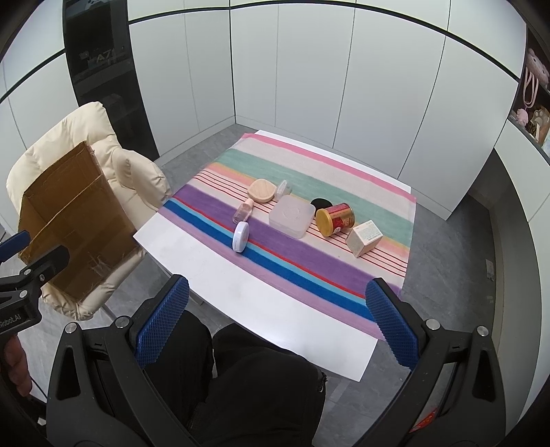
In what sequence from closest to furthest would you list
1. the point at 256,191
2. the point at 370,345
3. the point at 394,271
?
the point at 370,345 < the point at 394,271 < the point at 256,191

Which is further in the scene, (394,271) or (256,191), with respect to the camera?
(256,191)

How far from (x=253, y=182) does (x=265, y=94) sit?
3.747ft

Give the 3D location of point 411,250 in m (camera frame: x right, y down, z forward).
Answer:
(0.714, 0.175, 0.937)

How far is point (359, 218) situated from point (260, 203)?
0.234 meters

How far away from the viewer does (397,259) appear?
0.393 meters

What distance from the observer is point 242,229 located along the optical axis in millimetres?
370

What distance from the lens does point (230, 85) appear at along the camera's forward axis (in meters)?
1.423

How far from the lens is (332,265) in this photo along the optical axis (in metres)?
0.387

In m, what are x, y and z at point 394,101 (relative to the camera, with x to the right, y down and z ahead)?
(0.623, -0.601, 0.861)

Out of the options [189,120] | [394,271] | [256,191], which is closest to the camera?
[394,271]

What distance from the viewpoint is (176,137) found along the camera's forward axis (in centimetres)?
129.4

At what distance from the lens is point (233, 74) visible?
1.353m

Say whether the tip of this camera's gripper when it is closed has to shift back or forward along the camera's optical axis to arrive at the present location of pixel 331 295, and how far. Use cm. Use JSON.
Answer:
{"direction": "forward", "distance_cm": 21.9}

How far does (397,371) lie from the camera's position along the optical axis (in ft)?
1.902

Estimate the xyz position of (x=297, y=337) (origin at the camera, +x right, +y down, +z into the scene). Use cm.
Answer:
(3.5, 19.6, 30.3)

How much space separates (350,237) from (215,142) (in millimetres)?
1392

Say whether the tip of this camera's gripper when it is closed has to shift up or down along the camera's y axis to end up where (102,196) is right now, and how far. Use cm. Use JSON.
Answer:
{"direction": "up", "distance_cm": 7.5}

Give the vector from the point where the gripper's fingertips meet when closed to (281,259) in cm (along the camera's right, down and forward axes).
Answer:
(0.9, 4.4, 26.5)

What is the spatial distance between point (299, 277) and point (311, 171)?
1.012ft

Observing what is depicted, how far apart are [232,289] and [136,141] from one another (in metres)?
1.205

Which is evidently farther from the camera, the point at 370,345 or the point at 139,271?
the point at 139,271

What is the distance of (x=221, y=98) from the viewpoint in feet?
4.657

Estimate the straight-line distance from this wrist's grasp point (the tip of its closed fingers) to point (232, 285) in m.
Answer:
0.257

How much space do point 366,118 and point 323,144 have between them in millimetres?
375

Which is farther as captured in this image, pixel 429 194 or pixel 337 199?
pixel 429 194

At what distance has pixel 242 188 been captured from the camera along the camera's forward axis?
1.685 ft
